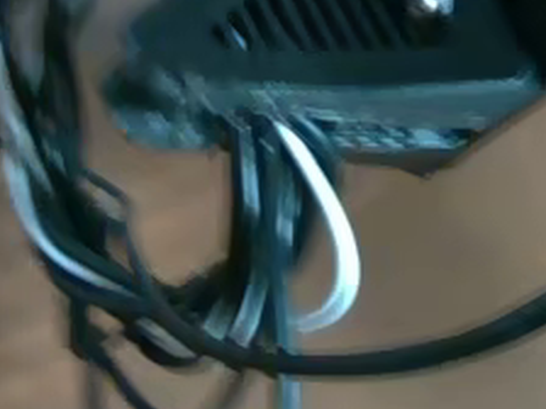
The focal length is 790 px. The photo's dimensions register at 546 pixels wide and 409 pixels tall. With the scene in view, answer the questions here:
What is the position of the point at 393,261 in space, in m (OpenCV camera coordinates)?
(0.069, 0.033, 0.444)

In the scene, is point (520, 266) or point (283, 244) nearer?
point (283, 244)

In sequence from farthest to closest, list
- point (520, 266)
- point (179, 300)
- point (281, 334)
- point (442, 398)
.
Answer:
1. point (520, 266)
2. point (442, 398)
3. point (179, 300)
4. point (281, 334)

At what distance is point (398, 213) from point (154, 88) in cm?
33.6

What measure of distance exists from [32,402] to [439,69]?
0.198 metres

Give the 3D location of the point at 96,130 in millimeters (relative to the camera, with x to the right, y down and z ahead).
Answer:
(-79, -33, 378)

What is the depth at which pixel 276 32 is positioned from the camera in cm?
16.0

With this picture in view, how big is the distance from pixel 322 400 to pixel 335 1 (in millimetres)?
233

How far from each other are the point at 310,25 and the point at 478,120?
1.61 inches

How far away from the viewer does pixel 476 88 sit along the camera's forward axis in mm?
160

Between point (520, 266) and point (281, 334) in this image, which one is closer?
point (281, 334)

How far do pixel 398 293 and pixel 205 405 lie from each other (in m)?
0.148

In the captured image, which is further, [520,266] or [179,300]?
[520,266]

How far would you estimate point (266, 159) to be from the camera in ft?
0.534

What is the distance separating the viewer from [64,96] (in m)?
0.236

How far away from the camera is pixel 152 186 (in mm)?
376

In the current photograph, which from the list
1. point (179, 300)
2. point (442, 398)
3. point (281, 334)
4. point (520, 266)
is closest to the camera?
point (281, 334)

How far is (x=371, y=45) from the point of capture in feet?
0.534

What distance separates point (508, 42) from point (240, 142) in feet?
0.194

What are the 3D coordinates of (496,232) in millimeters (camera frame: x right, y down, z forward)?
(151, 19, 523)

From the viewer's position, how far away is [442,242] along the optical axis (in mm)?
482

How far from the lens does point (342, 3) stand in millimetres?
166

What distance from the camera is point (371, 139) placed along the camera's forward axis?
0.170 m
